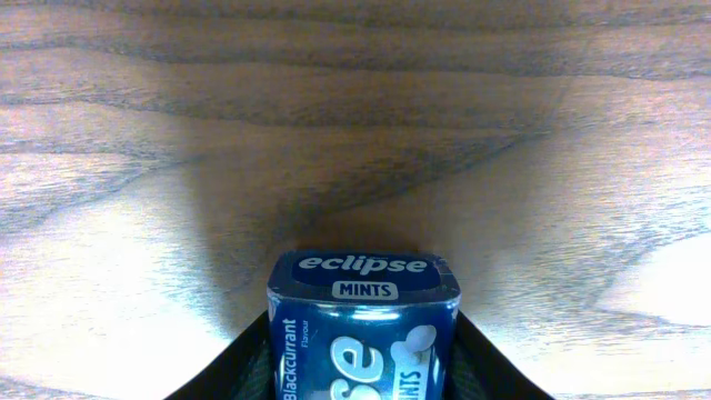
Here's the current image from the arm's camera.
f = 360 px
depth reading for the spot at pixel (413, 197) ... 8.5 cm
distance from camera to the spot at pixel (81, 195) ... 8.4 cm
the spot at pixel (293, 161) z-depth ... 8.2 cm
depth at the spot at pixel (211, 98) ... 7.8 cm
the spot at pixel (413, 197) to the spot at pixel (81, 195) dist ... 7.8 cm
the spot at pixel (277, 312) z-depth ... 6.9 cm
